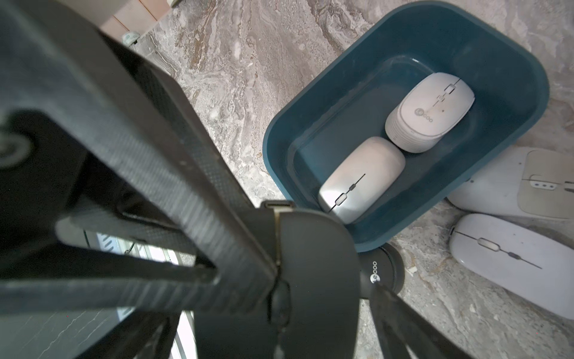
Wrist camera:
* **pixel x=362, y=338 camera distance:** 23 cm.
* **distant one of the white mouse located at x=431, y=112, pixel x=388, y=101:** Pixel x=388, y=101.
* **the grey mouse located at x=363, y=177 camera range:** 23 cm.
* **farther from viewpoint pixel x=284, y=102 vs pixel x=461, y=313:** Pixel x=284, y=102.
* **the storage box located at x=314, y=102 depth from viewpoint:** 25 cm.
